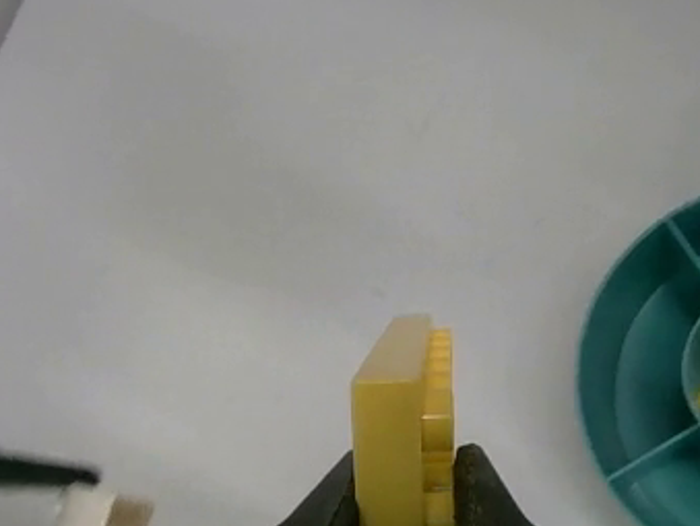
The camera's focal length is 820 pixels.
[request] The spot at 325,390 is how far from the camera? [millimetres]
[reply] Looks like 471mm.
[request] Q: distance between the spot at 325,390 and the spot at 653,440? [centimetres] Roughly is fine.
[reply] I get 19cm.
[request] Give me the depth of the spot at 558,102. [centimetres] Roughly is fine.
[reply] Maybe 44cm.
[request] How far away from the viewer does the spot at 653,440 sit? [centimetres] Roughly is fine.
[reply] About 35cm.
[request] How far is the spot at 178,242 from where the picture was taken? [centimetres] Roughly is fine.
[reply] Roughly 55cm from the viewpoint.
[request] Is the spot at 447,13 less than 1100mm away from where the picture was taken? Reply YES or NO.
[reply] YES
